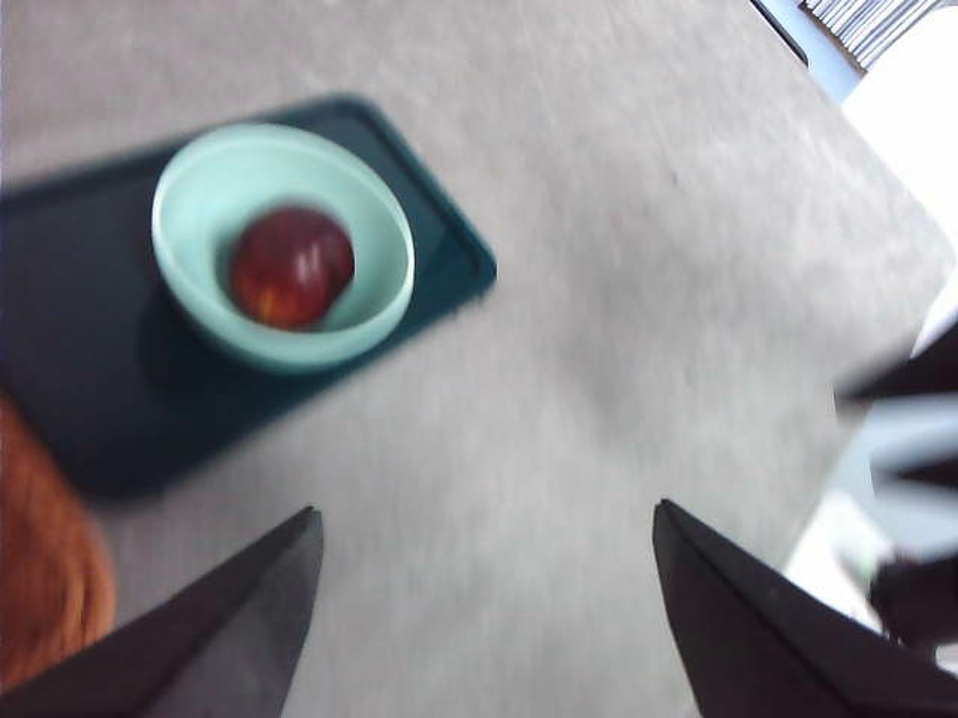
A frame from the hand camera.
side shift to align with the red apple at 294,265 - 9.5 cm left
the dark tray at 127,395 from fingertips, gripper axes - 16.8 cm left, 5.5 cm down and 18.5 cm forward
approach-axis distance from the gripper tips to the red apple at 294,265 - 21.7 cm
